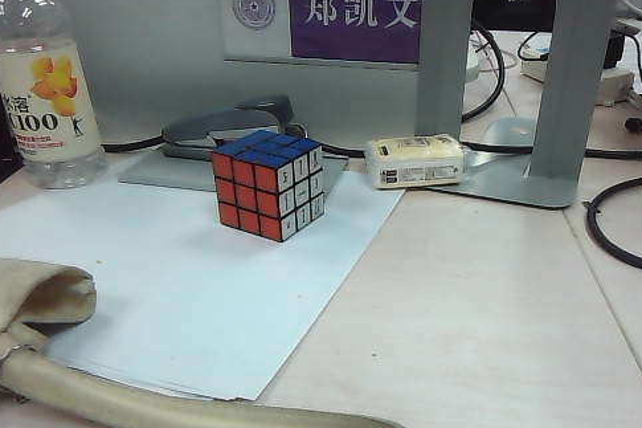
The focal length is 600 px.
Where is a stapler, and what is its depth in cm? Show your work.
Pixel: (191, 137)
Opposite edges: (161, 149), (291, 111)
Apparent size = sqrt((291 - 161)**2 + (149 - 111)**2) = 135 px
True size ~ 12.9 cm
Depth = focal length * true size / apparent size = 600 * 12.9 / 135 = 57.3 cm
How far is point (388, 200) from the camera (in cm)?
49.6
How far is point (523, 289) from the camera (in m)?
0.39
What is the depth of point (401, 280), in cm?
39.7
